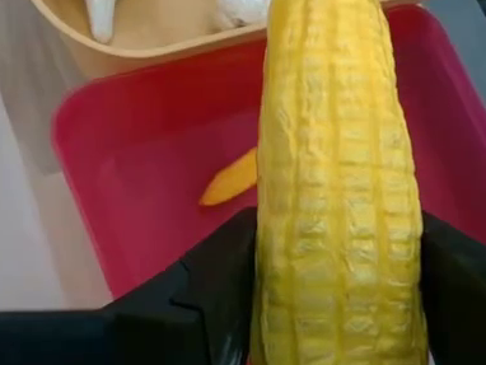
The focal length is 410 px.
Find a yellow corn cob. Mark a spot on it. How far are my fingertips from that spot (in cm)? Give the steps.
Where the fingertips would meet: pixel (333, 226), depth ≈ 10.9 cm
Yellow corn cob: pixel (336, 327), depth ≈ 7.7 cm
Ahead = object depth - fingertip depth = 7.7 - 10.9 = -3.2 cm
Right of the fingertips ≈ -0.2 cm
Down from the fingertips ≈ 1.4 cm
Straight-line distance = √(ahead² + right² + down²) = √((-3.2)² + (-0.2)² + 1.4²) = 3.5 cm
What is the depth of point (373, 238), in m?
0.080
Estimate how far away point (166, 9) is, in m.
0.232
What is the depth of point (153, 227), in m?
0.200
